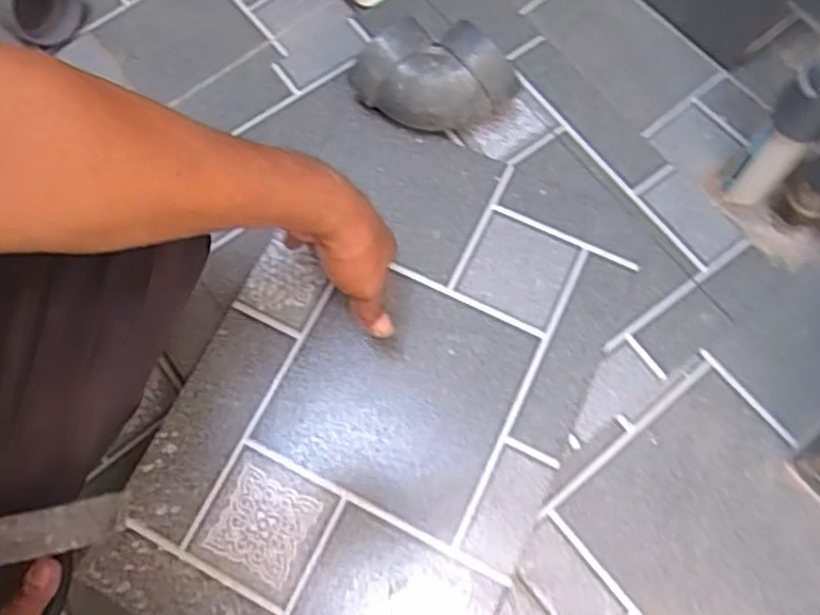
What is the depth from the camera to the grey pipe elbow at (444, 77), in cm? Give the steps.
Edges: (350, 77), (517, 77)
Actual size across the line of sight ~ 16.2 cm
Size in pixels = 517 - 350 = 167 px
Focal length ~ 690 px
Distance from the camera = focal length * actual size / size in pixels = 690 * 16.2 / 167 = 66.9 cm
